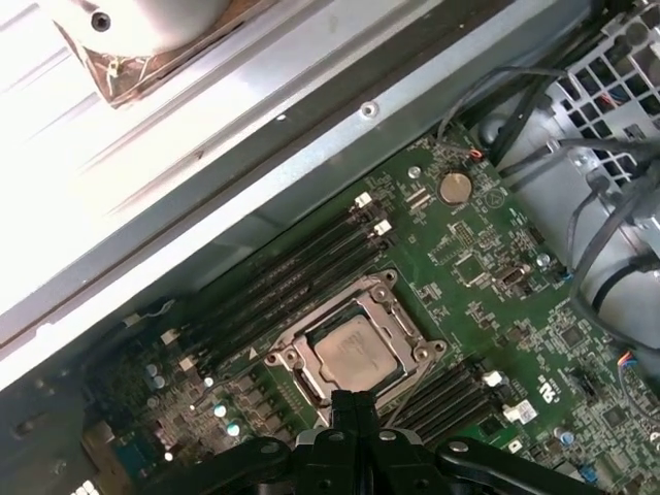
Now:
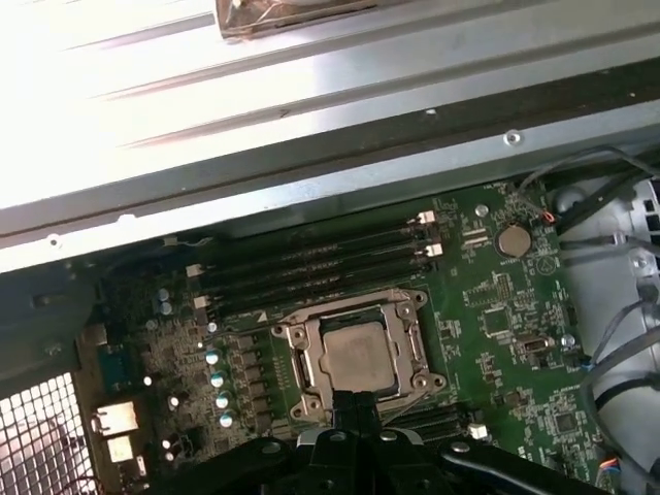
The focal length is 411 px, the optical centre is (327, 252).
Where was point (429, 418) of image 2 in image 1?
[443, 384]
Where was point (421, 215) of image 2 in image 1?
[357, 199]
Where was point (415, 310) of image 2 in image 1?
[389, 290]
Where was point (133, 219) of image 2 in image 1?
[51, 326]
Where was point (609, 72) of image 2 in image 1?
[431, 14]
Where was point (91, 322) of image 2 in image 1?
[91, 424]
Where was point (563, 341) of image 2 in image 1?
[539, 262]
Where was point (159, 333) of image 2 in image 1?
[163, 407]
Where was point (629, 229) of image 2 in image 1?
[559, 133]
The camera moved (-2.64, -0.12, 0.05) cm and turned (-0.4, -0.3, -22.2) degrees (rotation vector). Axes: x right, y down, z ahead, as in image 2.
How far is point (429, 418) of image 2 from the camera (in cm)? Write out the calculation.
In image 1: (443, 384)
Lens distortion: small
Without the rotation = (443, 384) rotated by (0.4, 0.3, 22.2) degrees = (387, 415)
Shift in x = 387 - 429 = -42 px
Pixels from centre = 387 - 327 = 60 px
Depth = (focal length * move right - pixels from centre * move ahead) / shift = (411 * (-2.64) - 60 * 0.05) / (-42) = (-1085.04 - 3) / (-42) = -1088.04 / (-42) = 25.9 cm
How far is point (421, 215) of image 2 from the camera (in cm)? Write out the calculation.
In image 1: (357, 199)
Lens distortion: small
Without the rotation = (357, 199) rotated by (0.4, 0.3, 22.2) degrees = (378, 212)
Shift in x = 378 - 421 = -43 px
Pixels from centre = 378 - 327 = 51 px
Depth = (focal length * move right - pixels from centre * move ahead) / shift = (411 * (-2.64) - 51 * 0.05) / (-43) = (-1085.04 - 2.55) / (-43) = -1087.59 / (-43) = 25.3 cm
